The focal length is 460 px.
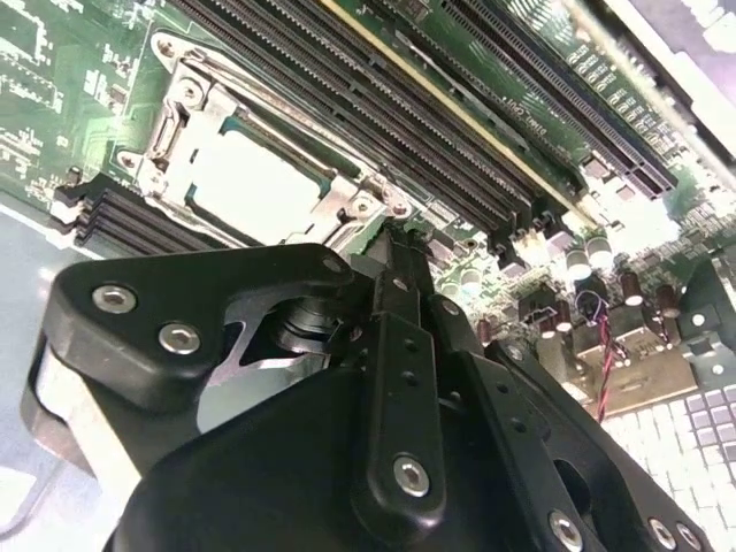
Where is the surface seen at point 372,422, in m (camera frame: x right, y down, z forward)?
(0.001, 0.022, 0.068)

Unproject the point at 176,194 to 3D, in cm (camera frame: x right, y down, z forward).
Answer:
(-7.5, -3.1, 18.0)

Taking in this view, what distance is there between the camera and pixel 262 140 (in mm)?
155

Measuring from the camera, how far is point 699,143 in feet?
0.212

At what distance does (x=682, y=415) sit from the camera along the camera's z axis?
0.163 meters

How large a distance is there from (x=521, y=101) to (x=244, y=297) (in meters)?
0.101

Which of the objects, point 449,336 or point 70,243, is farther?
point 70,243

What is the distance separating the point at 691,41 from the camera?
0.187 ft

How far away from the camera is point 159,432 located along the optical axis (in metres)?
0.066

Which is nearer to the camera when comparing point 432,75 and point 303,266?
point 303,266

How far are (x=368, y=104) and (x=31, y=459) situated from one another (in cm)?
17.8

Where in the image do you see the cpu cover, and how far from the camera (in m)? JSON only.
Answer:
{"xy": [190, 109], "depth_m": 0.151}

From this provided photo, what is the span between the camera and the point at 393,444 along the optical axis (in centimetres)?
6.6

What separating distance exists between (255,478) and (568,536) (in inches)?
1.71

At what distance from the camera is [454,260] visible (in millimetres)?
187

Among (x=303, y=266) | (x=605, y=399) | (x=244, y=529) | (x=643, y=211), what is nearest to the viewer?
(x=244, y=529)

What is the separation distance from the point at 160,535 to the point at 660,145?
157 millimetres

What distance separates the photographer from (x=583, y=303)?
0.177 m
